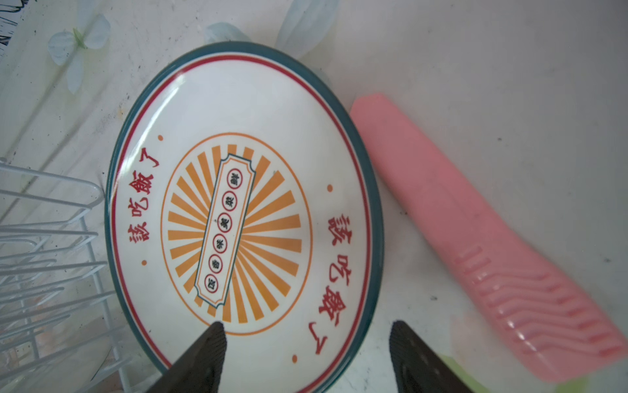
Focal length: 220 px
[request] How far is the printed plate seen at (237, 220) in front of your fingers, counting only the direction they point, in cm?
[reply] Around 6.2 centimetres forward.
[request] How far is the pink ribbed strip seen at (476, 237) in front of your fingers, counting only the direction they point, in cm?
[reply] Around 1.7 centimetres forward.
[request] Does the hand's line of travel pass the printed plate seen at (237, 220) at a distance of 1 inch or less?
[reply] Nope.
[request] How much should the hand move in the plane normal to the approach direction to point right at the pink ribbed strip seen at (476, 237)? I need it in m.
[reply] It's 0.074 metres right and 0.034 metres up in the gripper's frame.
